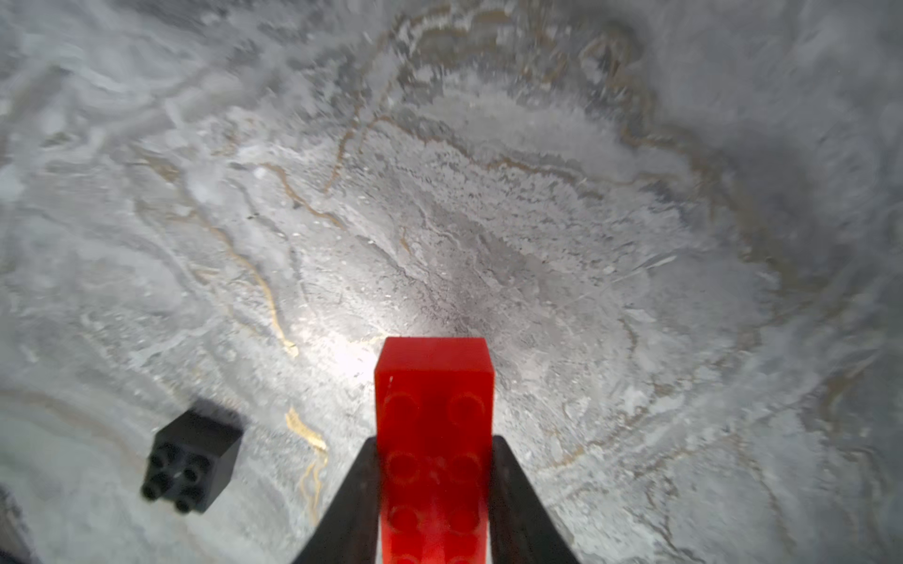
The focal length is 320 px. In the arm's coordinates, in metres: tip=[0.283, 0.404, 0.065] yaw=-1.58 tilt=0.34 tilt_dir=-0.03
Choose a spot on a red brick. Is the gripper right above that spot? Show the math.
Red brick: pixel (432, 385)
Spot straight below the gripper: (440, 456)
Offset right in the image ≈ -0.002 m
Offset up in the image ≈ 0.026 m
Image right, in the arm's axes = (cos(yaw), sin(yaw)) = (cos(-1.58), sin(-1.58)) = (-0.009, -1.000)
Image up, in the arm's axes = (-sin(yaw), cos(yaw)) = (1.000, -0.009)
Move = offset right × image right + offset up × image up = -0.002 × (-0.009, -1.000) + 0.026 × (1.000, -0.009) = (0.026, 0.002) m
Target = tip + move = (0.283, 0.404) + (0.026, 0.002) = (0.309, 0.406) m
Length of the move = √(0.026² + 0.002²) = 0.026 m
Lined up (within 0.02 m)? 0.026 ≥ 0.02, so no
